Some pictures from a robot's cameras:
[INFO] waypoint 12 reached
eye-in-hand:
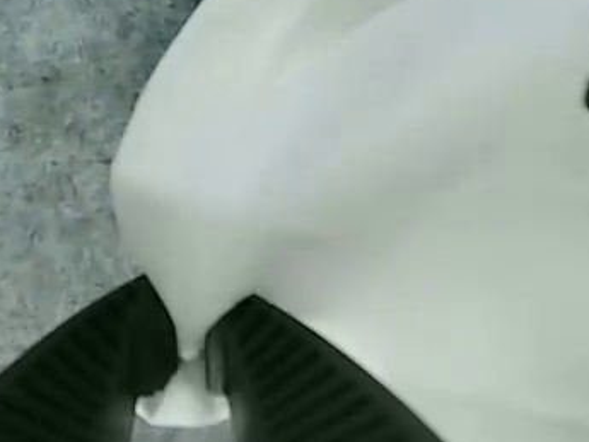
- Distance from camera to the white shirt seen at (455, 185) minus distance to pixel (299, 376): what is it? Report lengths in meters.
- 0.031 m
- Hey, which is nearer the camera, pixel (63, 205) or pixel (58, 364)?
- Pixel (58, 364)
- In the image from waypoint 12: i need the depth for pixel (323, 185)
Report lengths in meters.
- 0.132 m
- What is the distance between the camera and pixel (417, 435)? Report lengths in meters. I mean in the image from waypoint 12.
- 0.092 m
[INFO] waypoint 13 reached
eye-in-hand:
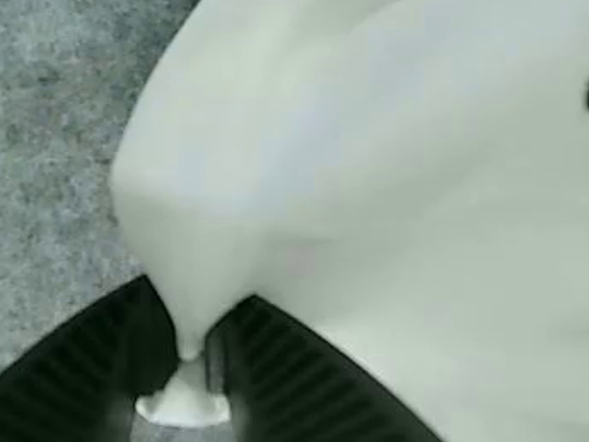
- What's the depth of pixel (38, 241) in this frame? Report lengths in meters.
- 0.149 m
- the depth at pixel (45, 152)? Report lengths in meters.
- 0.143 m
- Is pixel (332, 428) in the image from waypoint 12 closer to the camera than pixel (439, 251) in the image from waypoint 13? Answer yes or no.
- Yes
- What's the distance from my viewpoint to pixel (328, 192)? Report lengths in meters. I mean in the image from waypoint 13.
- 0.133 m
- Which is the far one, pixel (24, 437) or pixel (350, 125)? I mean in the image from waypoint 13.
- Pixel (350, 125)
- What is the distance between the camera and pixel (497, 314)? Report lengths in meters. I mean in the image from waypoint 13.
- 0.147 m
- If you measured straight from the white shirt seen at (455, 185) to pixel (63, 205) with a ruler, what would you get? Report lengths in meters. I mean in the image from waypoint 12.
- 0.073 m
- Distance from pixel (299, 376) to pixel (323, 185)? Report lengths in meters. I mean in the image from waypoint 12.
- 0.038 m
